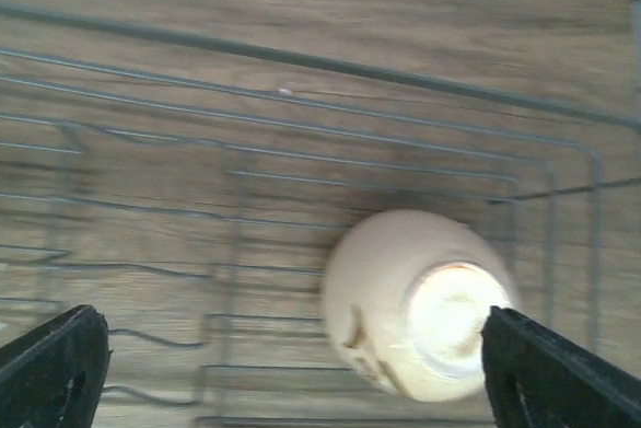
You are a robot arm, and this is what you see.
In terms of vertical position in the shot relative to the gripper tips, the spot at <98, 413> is further down.
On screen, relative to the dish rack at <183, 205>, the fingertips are lower.
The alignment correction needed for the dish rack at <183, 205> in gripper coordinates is 7.4 centimetres to the left and 6.5 centimetres down.
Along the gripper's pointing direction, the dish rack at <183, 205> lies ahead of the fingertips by 17.7 centimetres.
